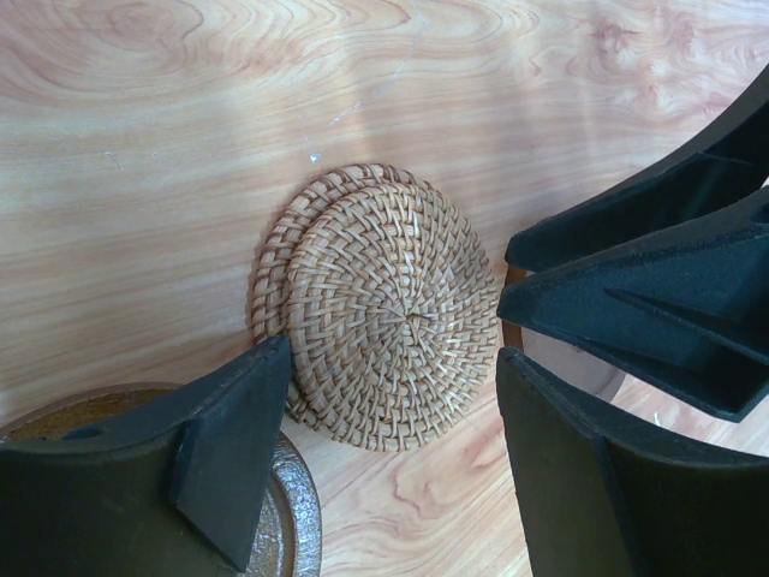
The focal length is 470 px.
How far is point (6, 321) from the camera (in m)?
0.12
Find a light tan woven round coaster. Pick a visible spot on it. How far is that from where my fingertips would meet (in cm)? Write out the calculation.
Where the fingertips would meet: at (389, 351), depth ≈ 14.9 cm
Light tan woven round coaster: at (391, 303), depth ≈ 17.1 cm
Forward = object depth − fingertip depth = 17.1 − 14.9 = 2.2 cm
Right of the fingertips ≈ 0.0 cm
Down from the fingertips ≈ -1.5 cm
Total distance = √(forward² + right² + down²) = √(2.2² + 0.0² + (-1.5)²) = 2.7 cm
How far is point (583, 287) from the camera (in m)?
0.15
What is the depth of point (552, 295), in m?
0.15
